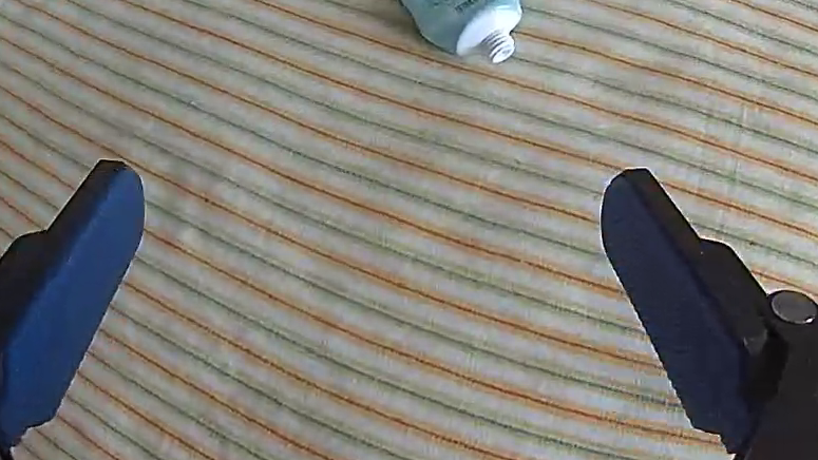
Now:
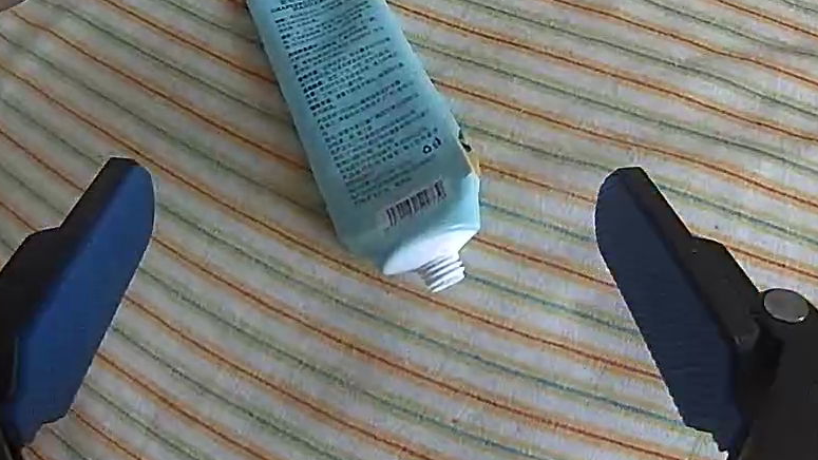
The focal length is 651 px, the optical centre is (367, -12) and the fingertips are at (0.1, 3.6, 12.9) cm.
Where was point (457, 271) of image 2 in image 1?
[508, 45]
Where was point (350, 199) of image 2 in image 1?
[427, 3]
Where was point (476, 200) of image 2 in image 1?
out of view
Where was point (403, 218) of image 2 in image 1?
[468, 9]
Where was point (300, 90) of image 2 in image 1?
out of view
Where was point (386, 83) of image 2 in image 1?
out of view
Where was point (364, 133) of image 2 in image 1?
out of view
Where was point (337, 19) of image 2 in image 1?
out of view
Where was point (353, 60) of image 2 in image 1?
out of view
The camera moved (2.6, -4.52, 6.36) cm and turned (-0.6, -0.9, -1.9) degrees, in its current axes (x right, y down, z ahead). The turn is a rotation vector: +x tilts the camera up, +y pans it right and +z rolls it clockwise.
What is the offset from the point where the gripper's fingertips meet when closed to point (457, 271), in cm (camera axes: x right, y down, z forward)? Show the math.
In image 1: (508, 45)
Lens distortion: too large to triangulate
Depth ≈ 12.9 cm
Right of the camera ≈ 1.9 cm
Down from the camera ≈ 6.1 cm
Offset = (right, down, depth) - fingertips = (1.9, 6.1, 12.9) - (0.1, 3.6, 12.9) = (1.8, 2.5, 0.0) cm
Between the fingers? no
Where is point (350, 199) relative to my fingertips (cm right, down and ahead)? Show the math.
In image 1: (427, 3)
Lens distortion: small
With the camera's turn undone = (427, 3) rotated by (0.6, 0.9, 1.9) degrees = (437, -2)
Parallax in y = -2 - 199 = -201 px
Pixels from centre = -2 - (-12) = 10 px
Depth = (focal length * move down - pixels from centre * move ahead) / parallax = (651 * (-4.52) - 10 * 6.36) / (-201) = (-2942.52 - 63.6) / (-201) = -3006.12 / (-201) = 15.0 cm
Right of the camera ≈ -0.4 cm
Down from the camera ≈ 5.0 cm
Offset = (right, down, depth) - fingertips = (-0.4, 5.0, 15.0) - (0.1, 3.6, 12.9) = (-0.5, 1.4, 2.1) cm
Between the fingers? no
